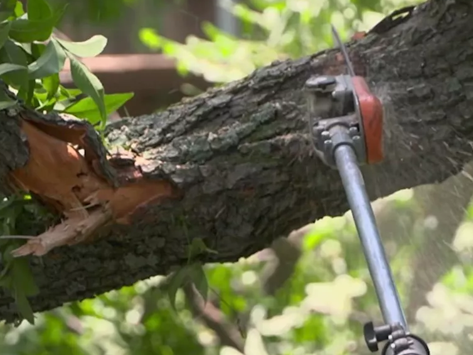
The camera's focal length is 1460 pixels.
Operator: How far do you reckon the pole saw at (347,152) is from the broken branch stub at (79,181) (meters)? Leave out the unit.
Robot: 0.58
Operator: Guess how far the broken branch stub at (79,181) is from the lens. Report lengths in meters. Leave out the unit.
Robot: 3.06
